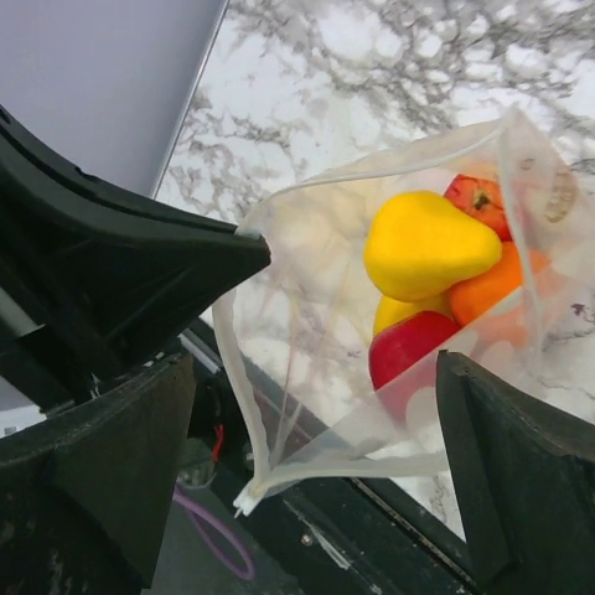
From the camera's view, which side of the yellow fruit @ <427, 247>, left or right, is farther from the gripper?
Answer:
Right
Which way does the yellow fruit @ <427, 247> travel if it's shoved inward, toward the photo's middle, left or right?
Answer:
Left
